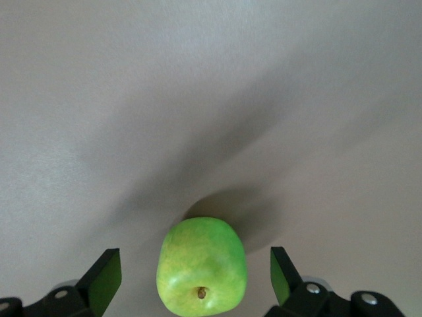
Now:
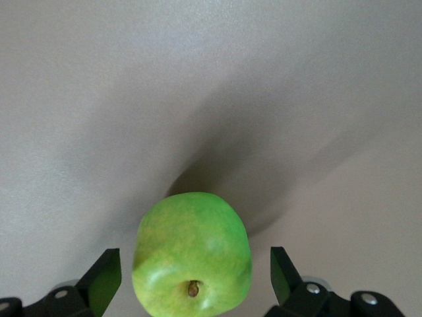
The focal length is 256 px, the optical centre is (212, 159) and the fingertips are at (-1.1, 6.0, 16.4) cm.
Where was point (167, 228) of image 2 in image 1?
[187, 247]
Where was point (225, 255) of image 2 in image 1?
[228, 271]
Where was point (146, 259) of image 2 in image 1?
[171, 268]
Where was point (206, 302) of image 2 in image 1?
[209, 303]
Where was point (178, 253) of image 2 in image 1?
[195, 266]
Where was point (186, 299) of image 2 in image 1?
[196, 300]
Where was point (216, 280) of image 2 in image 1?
[219, 288]
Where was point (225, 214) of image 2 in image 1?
[231, 240]
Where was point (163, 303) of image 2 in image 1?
[179, 301]
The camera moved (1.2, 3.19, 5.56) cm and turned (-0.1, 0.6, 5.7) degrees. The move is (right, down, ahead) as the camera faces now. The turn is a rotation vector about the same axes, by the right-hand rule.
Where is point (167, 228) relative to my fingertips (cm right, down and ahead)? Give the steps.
Match in image 1: (187, 247)
Lens distortion: small
Without the rotation = (187, 247) rotated by (0.1, -0.6, -5.7) degrees = (193, 249)
Parallax in x = 193 - 167 = 26 px
Pixels from centre = 193 - 212 = -19 px
Depth = (focal length * move right - pixels from centre * move ahead) / parallax = (256 * 1.2 - (-19) * 5.56) / 26 = (307.2 - (-105.64)) / 26 = 412.84 / 26 = 15.9 cm
Right of the camera = (x - centre x) * depth / focal length = (167 - 212) * 15.9 / 256 = -2.8 cm
Down from the camera = (y - centre y) * depth / focal length = (228 - 159) * 15.9 / 256 = 4.3 cm
From the fingertips = (right, down, depth) - fingertips = (-2.8, 4.3, 15.9) - (-1.1, 6.0, 16.4) = (-1.7, -1.7, -0.5) cm
Between the fingers? maybe
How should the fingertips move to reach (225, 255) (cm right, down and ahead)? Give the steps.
Match in image 1: (228, 271)
Lens distortion: small, but the shift is too small to rely on once the turn is undone
Depth ~ 14.9 cm
Right of the camera = (x - centre x) * depth / focal length = (225 - 212) * 14.9 / 256 = 0.8 cm
Down from the camera = (y - centre y) * depth / focal length = (255 - 159) * 14.9 / 256 = 5.6 cm
From the fingertips = (right, down, depth) - fingertips = (0.8, 5.6, 14.9) - (-1.1, 6.0, 16.4) = (1.9, -0.4, -1.5) cm
Between the fingers? yes
